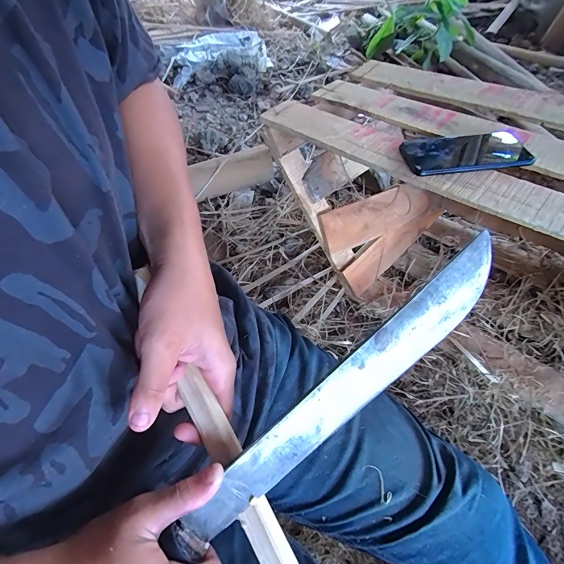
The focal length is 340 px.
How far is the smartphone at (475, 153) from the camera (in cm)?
45.3
